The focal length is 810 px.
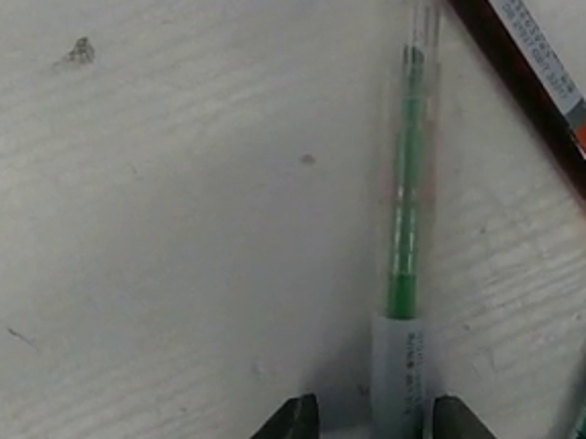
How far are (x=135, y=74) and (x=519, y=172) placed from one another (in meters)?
0.067

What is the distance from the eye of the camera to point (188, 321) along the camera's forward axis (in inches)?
5.77

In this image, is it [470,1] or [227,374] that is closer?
[470,1]

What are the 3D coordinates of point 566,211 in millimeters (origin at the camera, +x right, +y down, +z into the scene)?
(49, -2, 140)

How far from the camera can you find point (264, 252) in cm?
14.3

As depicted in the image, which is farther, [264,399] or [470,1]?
[264,399]

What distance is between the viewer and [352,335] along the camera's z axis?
146mm

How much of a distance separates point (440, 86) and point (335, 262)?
3.5cm

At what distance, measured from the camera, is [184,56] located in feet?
0.446

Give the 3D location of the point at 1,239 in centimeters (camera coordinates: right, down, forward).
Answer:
(-5.0, 0.4, 14.4)

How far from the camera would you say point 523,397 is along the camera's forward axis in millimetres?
148

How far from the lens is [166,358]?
0.148 m

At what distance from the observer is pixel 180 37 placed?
0.443 ft

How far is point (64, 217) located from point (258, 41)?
0.147ft

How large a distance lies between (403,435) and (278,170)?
5.4 cm

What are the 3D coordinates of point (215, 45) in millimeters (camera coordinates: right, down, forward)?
(-12, -28, 135)

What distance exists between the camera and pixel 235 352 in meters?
0.147

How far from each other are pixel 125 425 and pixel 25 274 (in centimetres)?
3.3

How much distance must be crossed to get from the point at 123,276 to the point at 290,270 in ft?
0.096

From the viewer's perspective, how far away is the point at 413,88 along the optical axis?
0.136 m
